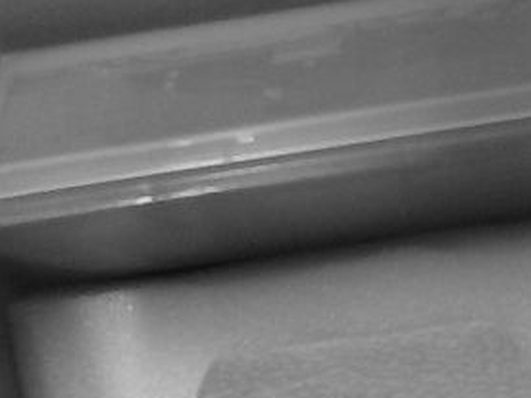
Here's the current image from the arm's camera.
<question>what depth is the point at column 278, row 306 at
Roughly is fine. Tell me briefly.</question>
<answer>Somewhere near 0.20 meters.</answer>
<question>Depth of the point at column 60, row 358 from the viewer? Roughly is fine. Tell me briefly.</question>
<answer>0.20 meters from the camera.</answer>
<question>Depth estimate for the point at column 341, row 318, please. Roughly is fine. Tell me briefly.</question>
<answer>0.19 meters or so.</answer>
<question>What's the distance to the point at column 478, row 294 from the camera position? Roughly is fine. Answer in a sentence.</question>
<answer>The depth is 0.19 meters.</answer>
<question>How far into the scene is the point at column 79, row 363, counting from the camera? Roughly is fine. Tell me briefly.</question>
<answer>0.20 meters.</answer>
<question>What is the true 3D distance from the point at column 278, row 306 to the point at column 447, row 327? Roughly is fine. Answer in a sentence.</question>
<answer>I'd say 0.04 meters.</answer>
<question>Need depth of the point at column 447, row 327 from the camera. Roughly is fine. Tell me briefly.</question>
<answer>Depth: 0.19 meters.</answer>
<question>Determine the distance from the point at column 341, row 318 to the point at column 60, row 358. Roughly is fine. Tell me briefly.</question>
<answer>Roughly 0.06 meters in a straight line.</answer>
